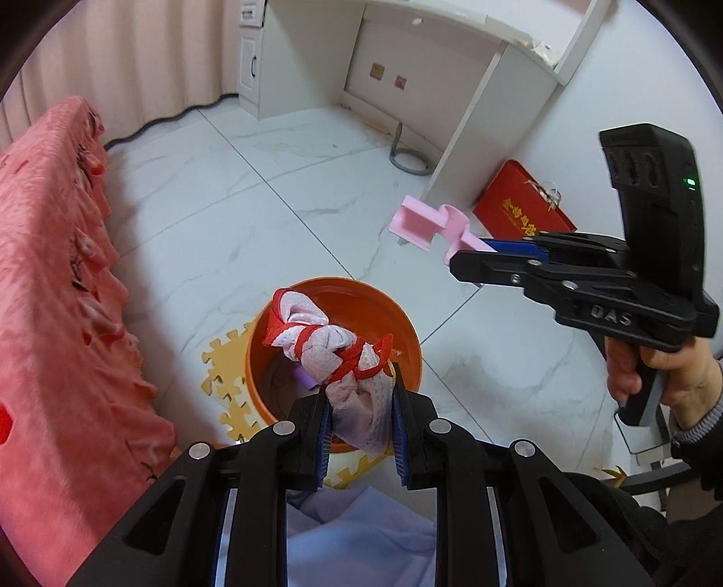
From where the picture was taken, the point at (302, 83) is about 1.067 meters away.
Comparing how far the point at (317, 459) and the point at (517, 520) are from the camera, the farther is the point at (317, 459).
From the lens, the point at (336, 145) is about 1.105 meters away.
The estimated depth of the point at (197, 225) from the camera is 0.770 meters.
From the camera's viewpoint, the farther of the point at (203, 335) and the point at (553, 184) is the point at (553, 184).
